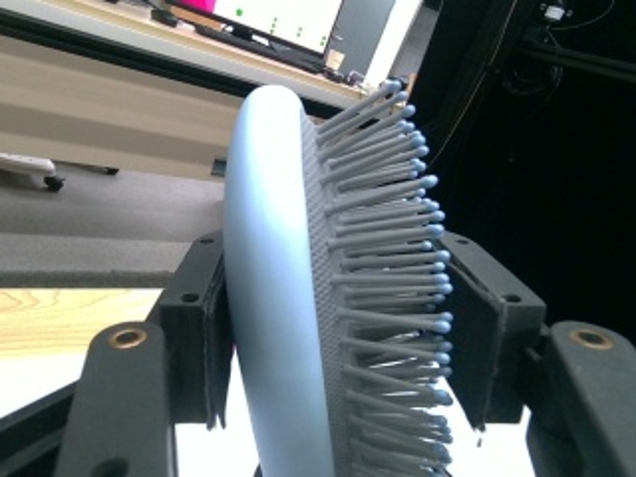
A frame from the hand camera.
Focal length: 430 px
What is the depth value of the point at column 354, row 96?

about 146.7 centimeters

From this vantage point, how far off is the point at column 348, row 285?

about 8.6 centimeters

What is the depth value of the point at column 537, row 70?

about 128.4 centimeters

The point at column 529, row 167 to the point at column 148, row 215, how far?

about 139.1 centimeters

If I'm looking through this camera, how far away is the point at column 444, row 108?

about 132.3 centimeters

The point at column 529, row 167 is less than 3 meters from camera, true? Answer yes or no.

yes

